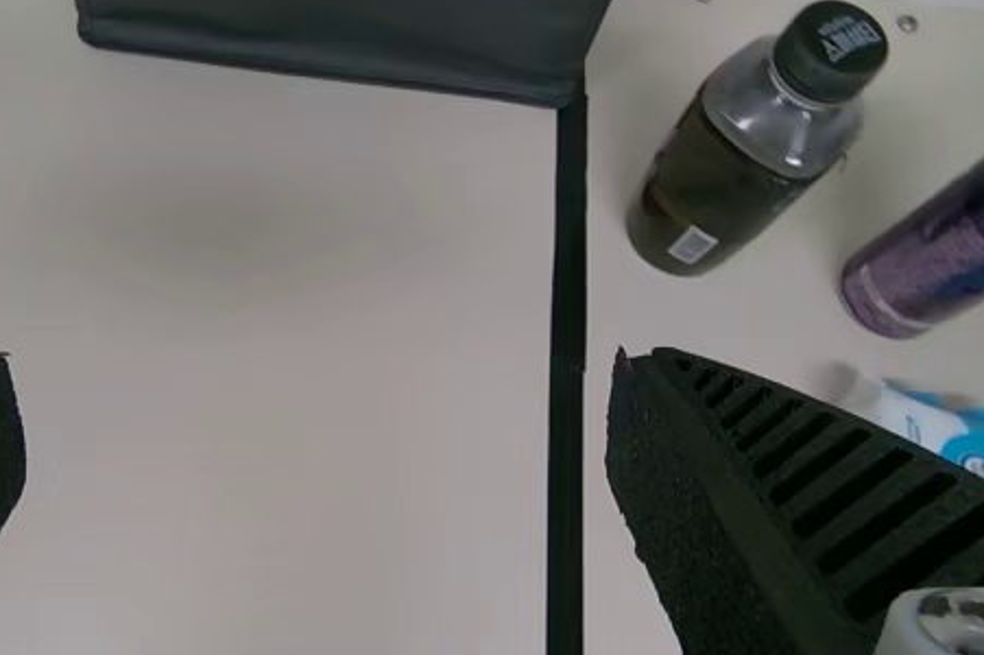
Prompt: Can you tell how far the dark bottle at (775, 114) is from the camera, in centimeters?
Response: 37 centimeters

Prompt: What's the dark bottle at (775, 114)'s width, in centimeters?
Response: 7 centimeters

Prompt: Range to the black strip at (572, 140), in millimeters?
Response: 513 millimeters

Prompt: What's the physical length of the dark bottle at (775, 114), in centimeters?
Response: 17 centimeters

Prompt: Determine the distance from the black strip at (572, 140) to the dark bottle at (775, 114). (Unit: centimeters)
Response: 16 centimeters

